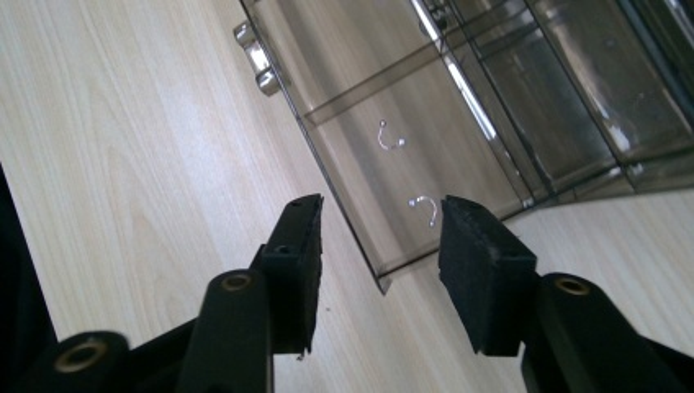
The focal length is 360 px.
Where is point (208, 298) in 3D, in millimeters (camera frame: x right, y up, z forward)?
(-25, -19, 64)

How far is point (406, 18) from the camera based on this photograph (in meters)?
0.197

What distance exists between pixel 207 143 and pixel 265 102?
4.1 centimetres

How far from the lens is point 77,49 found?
0.215 meters

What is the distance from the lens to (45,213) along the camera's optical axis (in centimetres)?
20.8

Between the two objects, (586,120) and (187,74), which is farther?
(187,74)

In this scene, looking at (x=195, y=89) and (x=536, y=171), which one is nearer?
(x=536, y=171)

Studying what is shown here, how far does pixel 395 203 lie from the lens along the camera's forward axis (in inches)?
7.46

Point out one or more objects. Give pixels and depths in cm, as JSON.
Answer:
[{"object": "metal handle", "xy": [254, 58], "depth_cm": 15.6}]

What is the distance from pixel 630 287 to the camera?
0.576ft

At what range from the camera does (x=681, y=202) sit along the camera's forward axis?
176 mm

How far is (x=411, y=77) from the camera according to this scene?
7.62 inches

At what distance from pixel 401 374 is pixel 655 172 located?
16.4 centimetres

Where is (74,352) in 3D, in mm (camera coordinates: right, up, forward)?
(-41, -24, 53)

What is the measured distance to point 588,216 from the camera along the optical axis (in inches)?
7.09

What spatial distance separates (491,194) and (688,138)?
10.0 cm

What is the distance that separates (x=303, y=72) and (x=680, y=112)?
19.6 cm
